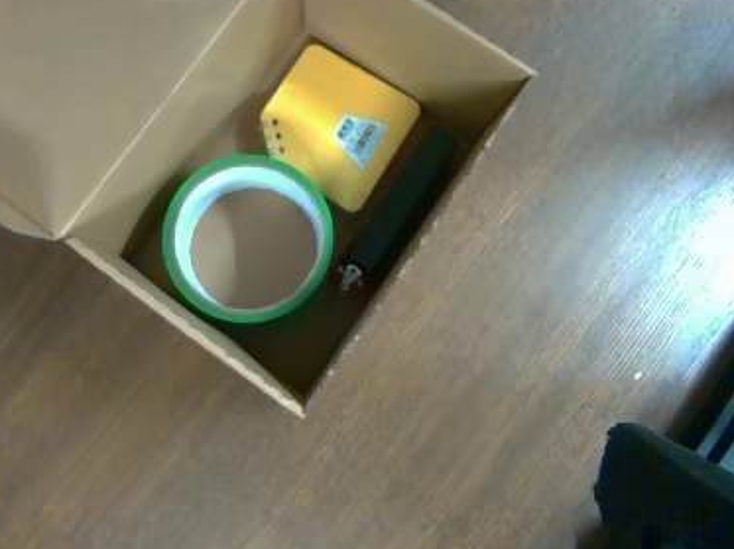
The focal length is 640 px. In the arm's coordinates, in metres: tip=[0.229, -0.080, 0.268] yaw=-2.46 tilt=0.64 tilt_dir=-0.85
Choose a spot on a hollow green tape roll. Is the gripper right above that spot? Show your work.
Hollow green tape roll: at (231, 174)
Where the gripper would land: (308, 378)
Offset right in the picture ≈ -0.043 m
Offset up in the picture ≈ 0.109 m
Picture right, in the arm's axes = (cos(yaw), sin(yaw)) = (cos(-2.46), sin(-2.46)) = (-0.777, -0.630)
Picture up, in the arm's axes = (-sin(yaw), cos(yaw)) = (0.630, -0.777)
Move = offset right · picture right + offset up · picture up = -0.043 · (-0.777, -0.630) + 0.109 · (0.630, -0.777) = (0.102, -0.058) m
Target = tip + move = (0.229, -0.080) + (0.102, -0.058) = (0.331, -0.138) m
Distance to move = √(0.102² + (-0.058)²) = 0.117 m
Lined up (within 0.02 m)? 0.117 ≥ 0.02, so no
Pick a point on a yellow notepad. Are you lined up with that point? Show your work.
Yellow notepad: at (337, 119)
Where the gripper would land: (308, 378)
Offset right in the picture ≈ 0.016 m
Offset up in the picture ≈ 0.150 m
Picture right, in the arm's axes = (cos(yaw), sin(yaw)) = (cos(-2.46), sin(-2.46)) = (-0.777, -0.630)
Picture up, in the arm's axes = (-sin(yaw), cos(yaw)) = (0.630, -0.777)
Move = offset right · picture right + offset up · picture up = 0.016 · (-0.777, -0.630) + 0.150 · (0.630, -0.777) = (0.082, -0.127) m
Target = tip + move = (0.229, -0.080) + (0.082, -0.127) = (0.311, -0.207) m
Distance to move = √(0.082² + (-0.127)²) = 0.151 m
Lined up (within 0.02 m)? 0.151 ≥ 0.02, so no
